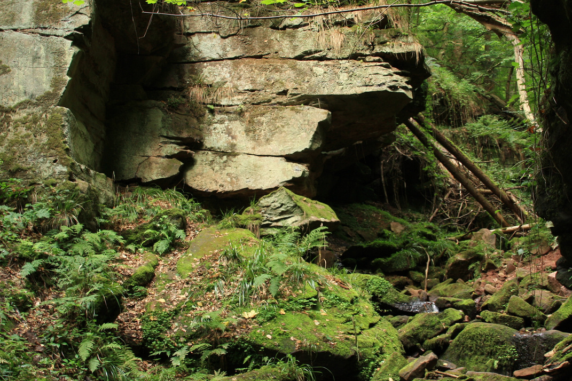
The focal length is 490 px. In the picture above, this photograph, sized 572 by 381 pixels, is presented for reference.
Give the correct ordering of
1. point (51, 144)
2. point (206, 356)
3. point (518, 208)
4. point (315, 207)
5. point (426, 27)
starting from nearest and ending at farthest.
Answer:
point (206, 356) → point (51, 144) → point (315, 207) → point (518, 208) → point (426, 27)

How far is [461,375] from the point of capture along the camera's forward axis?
6.06 metres

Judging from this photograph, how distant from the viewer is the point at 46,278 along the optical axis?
6.25 m

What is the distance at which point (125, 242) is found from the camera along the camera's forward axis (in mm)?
7594

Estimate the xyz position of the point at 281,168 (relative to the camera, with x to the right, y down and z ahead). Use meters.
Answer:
(-0.09, -0.42, 9.47)

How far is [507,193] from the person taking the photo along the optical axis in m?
11.9

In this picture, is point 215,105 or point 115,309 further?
point 215,105

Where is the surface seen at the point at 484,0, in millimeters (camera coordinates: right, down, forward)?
(1883, -1805, 4661)

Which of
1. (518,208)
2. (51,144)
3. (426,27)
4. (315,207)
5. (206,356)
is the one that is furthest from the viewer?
(426,27)

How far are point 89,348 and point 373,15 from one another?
8117mm

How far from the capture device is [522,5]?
4403 millimetres

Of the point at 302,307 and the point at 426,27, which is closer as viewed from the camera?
the point at 302,307

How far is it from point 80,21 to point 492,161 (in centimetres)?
1108

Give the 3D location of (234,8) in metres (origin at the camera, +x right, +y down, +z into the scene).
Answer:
(-1.06, -3.73, 10.25)

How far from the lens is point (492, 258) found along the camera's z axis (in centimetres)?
1075

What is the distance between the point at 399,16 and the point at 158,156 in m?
5.73

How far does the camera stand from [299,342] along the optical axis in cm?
606

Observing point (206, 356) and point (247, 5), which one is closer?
point (206, 356)

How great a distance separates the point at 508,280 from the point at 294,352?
5.50 m

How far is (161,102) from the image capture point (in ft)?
32.1

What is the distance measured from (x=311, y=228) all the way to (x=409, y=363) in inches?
128

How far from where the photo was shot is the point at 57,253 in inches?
256

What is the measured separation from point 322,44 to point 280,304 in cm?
565
